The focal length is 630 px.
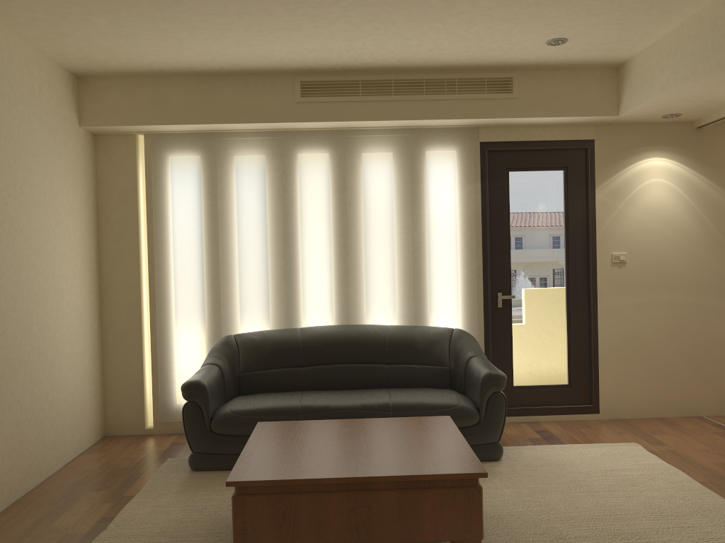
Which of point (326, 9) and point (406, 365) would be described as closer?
point (326, 9)

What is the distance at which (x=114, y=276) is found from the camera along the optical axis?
5.40 metres

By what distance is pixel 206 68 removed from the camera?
16.2 feet

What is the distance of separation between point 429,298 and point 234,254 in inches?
67.9

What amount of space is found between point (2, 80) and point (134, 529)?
2852 millimetres

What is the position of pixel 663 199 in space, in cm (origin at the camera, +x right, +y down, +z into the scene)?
(264, -63, 552)

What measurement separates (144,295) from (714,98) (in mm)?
4850

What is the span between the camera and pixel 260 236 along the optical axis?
5412mm

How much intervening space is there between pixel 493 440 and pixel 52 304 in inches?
130

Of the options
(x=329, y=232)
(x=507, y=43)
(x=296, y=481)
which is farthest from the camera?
(x=329, y=232)

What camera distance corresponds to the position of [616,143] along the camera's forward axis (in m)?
5.50

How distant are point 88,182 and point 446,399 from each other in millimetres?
3402

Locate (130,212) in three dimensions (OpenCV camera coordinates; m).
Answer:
(-1.99, -0.51, 5.39)

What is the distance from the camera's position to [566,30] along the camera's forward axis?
14.1 ft

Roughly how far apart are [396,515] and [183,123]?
142 inches

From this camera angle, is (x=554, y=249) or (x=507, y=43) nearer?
(x=507, y=43)

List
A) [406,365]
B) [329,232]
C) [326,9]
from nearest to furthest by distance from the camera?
[326,9] → [406,365] → [329,232]

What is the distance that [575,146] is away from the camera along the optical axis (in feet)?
18.0

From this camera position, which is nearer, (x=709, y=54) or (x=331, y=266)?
(x=709, y=54)

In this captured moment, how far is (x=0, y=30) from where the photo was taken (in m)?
3.93

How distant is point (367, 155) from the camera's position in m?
5.42

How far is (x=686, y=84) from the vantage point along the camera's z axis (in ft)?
14.0

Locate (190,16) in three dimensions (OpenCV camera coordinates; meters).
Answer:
(-1.06, -1.58, 3.89)
